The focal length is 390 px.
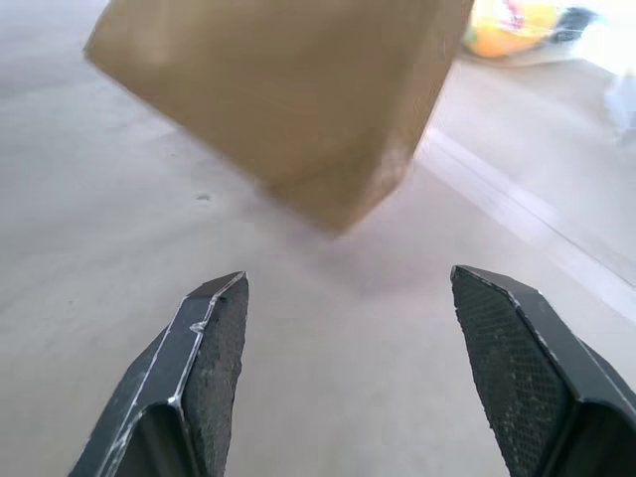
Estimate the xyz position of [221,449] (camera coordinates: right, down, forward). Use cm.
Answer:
(-1.7, 4.0, 7.3)

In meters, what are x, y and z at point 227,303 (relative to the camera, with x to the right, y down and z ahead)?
(-0.018, 0.014, 0.082)

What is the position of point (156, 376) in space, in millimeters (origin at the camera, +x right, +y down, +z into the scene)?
(-25, 22, 62)

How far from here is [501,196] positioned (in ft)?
0.857

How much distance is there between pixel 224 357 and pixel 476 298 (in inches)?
2.27

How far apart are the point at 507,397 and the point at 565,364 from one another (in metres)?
0.016

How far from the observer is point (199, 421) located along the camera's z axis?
6.4cm

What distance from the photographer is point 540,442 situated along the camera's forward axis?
6.4 centimetres

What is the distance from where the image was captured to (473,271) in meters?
0.094

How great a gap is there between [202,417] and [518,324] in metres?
0.058

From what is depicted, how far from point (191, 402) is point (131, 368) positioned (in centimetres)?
1.2

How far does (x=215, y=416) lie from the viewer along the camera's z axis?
70mm

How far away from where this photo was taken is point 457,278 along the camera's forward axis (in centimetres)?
10.3

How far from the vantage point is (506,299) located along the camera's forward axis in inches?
2.97

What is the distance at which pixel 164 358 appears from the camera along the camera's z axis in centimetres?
6.4

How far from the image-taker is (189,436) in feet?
0.198
